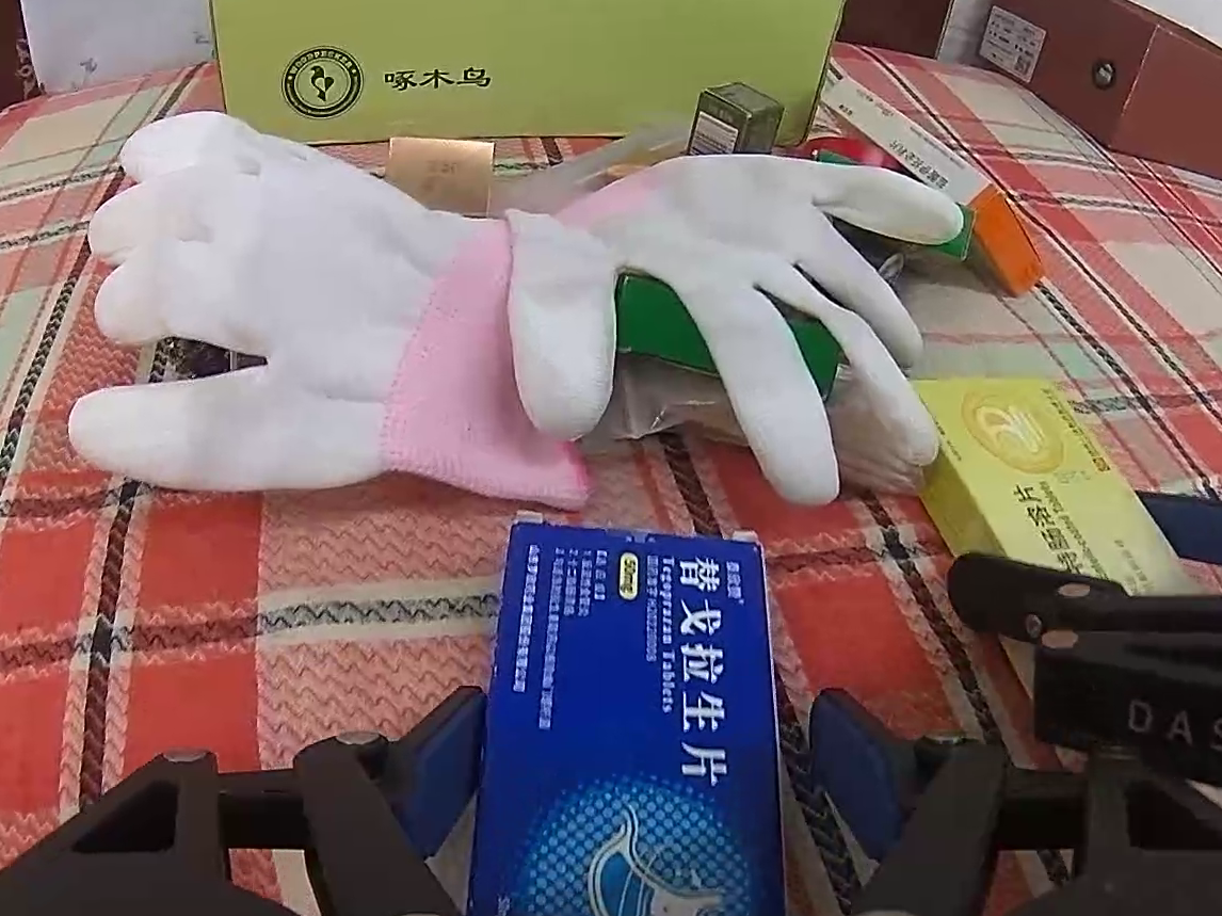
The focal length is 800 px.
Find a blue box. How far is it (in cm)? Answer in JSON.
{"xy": [630, 797], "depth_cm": 13.5}
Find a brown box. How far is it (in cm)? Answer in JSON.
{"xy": [1145, 84], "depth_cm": 42.8}
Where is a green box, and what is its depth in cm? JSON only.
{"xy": [464, 17], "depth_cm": 27.5}
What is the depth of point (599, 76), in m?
0.312
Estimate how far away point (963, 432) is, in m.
0.212
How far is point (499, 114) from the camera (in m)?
0.317
